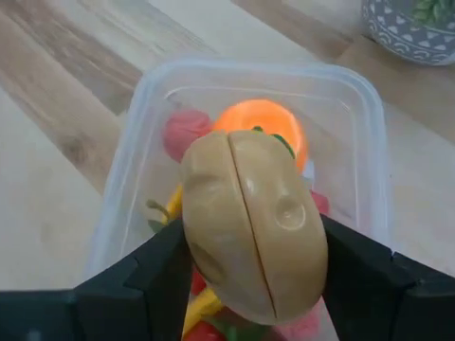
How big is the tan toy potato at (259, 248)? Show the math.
True span ≈ 5.4 cm
Edge pixels: (221, 131), (284, 321)
Apparent span = √((284 − 221)² + (321 − 131)²) = 200 px
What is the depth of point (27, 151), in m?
0.209
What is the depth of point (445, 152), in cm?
19.4
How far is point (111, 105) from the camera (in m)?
0.219
